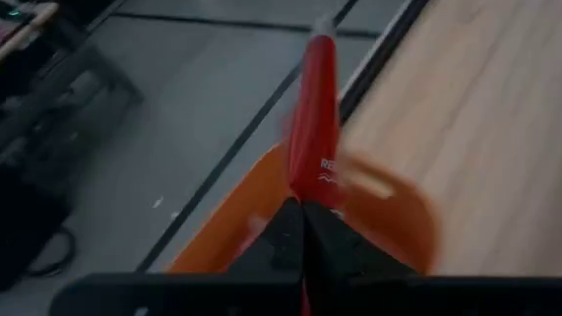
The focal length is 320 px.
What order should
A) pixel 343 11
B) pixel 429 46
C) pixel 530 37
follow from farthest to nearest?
pixel 343 11 → pixel 429 46 → pixel 530 37

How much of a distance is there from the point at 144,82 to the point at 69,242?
1.340 m

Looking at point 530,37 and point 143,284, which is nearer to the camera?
point 143,284

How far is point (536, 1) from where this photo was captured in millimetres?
461

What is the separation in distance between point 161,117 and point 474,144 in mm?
2090

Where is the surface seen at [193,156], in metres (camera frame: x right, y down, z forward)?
(-0.506, -0.011, 1.832)

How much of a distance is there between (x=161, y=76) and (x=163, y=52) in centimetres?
35.0

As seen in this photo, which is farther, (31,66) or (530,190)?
(31,66)

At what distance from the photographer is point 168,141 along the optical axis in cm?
199.5

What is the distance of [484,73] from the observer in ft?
1.400

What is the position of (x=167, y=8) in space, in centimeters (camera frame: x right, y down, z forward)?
(-117.9, -155.7, 328.5)

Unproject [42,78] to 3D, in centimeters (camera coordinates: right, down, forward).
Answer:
(-146.3, -49.0, 191.5)

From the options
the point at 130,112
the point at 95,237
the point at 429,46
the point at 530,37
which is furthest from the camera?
the point at 130,112

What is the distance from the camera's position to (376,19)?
6.303 ft

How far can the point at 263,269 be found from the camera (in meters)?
0.061

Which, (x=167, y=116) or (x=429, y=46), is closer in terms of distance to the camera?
(x=429, y=46)

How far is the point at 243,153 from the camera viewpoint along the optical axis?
1.688m

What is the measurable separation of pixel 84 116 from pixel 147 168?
1093 millimetres

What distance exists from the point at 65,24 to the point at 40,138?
81.6 cm

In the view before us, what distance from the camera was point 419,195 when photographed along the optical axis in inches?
9.61

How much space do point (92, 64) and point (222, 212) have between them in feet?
7.386

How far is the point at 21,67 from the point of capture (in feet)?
6.003

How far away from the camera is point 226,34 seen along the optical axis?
8.162 feet
